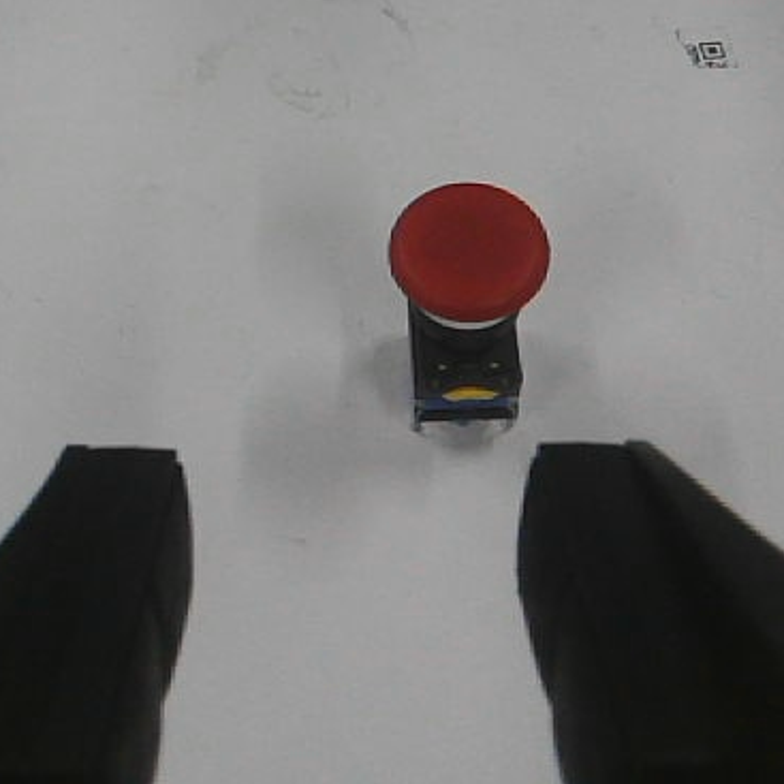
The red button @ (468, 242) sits 25.1 cm from the camera.
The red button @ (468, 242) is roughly 3.7 cm across.
